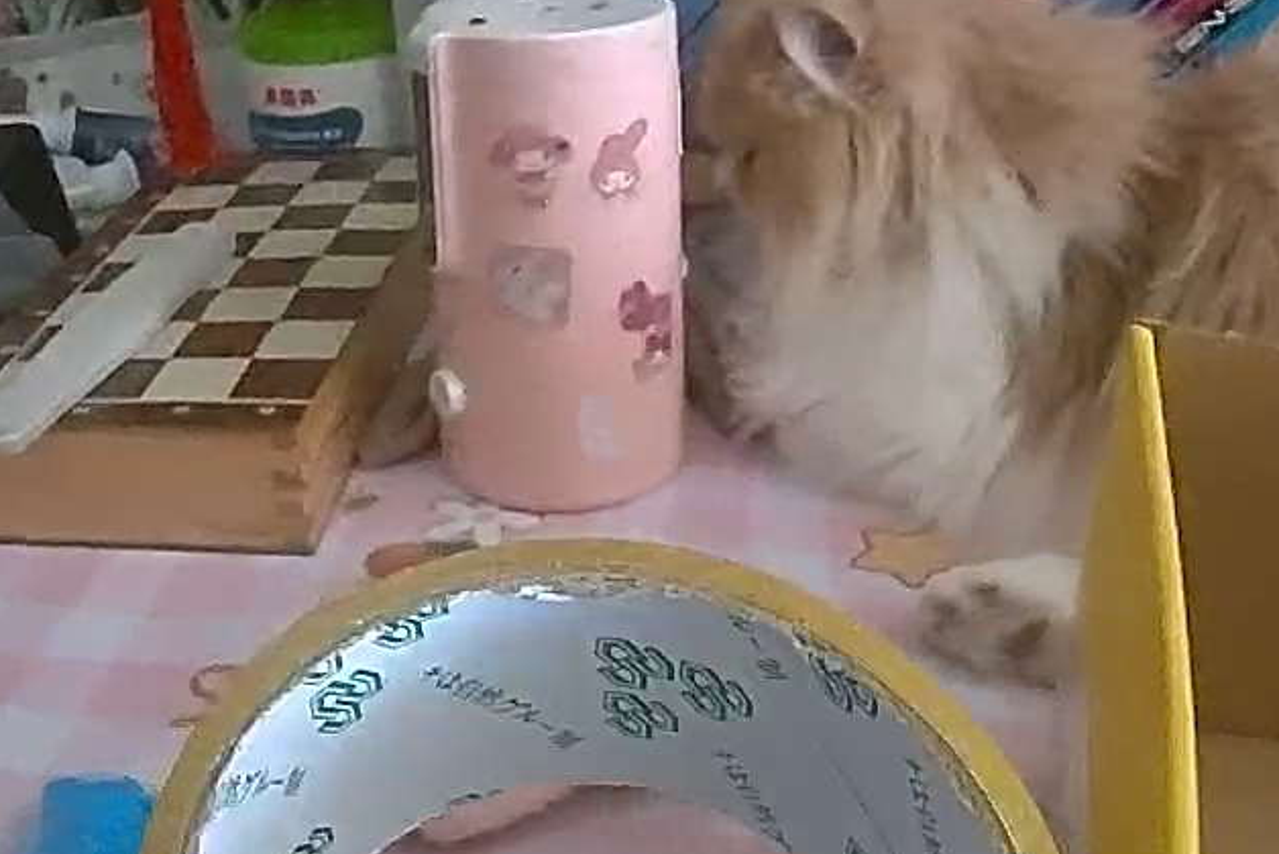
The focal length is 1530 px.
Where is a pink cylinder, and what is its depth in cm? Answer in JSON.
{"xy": [548, 76], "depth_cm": 43.0}
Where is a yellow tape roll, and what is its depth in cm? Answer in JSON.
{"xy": [516, 665], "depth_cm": 14.7}
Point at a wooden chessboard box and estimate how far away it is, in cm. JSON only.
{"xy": [220, 435], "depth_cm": 47.2}
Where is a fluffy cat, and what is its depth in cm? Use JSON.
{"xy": [968, 178], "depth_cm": 46.8}
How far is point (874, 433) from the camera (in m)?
0.498
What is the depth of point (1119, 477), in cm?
30.2
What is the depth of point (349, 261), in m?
0.581
